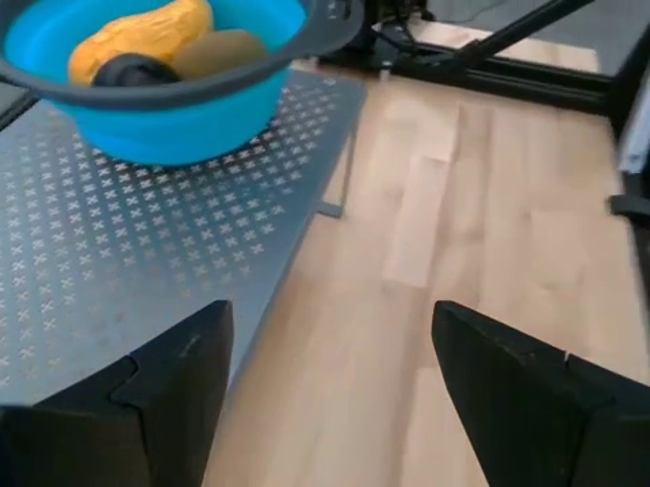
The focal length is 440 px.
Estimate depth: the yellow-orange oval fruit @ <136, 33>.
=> 27.7cm
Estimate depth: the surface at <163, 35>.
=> 28.7cm
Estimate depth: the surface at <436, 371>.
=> 37.0cm
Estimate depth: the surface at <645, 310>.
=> 42.9cm
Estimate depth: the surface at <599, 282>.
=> 44.5cm
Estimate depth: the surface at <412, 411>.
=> 34.8cm
